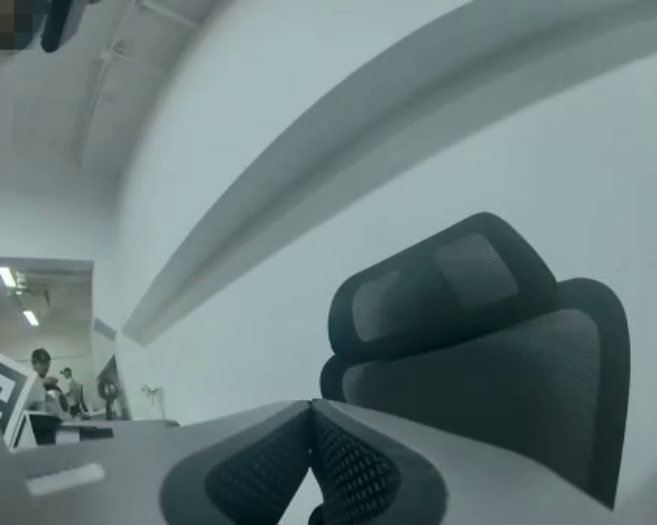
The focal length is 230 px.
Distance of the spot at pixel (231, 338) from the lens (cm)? Roughly 77.8 cm.
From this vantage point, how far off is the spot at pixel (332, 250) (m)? Maybe 0.580 m.
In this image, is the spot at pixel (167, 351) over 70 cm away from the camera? yep
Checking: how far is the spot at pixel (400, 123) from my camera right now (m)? 0.509 m or so.
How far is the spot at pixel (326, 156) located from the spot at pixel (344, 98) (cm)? approx 16.9 cm
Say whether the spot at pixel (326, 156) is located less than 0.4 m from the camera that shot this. nope
